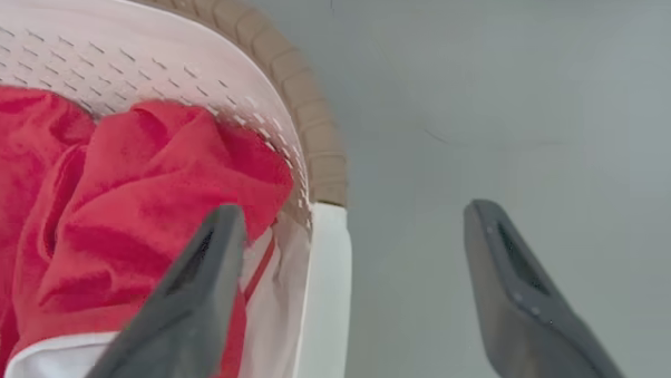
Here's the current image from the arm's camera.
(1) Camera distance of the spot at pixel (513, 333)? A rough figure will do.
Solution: Depth: 3 inches.
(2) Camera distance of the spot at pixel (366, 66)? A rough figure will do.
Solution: Depth: 11 inches.
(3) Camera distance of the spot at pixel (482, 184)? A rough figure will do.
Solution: Depth: 10 inches.
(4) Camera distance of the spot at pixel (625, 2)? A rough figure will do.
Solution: Depth: 10 inches.
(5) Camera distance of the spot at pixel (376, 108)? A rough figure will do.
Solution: Depth: 11 inches.
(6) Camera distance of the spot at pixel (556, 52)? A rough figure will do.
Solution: Depth: 10 inches.
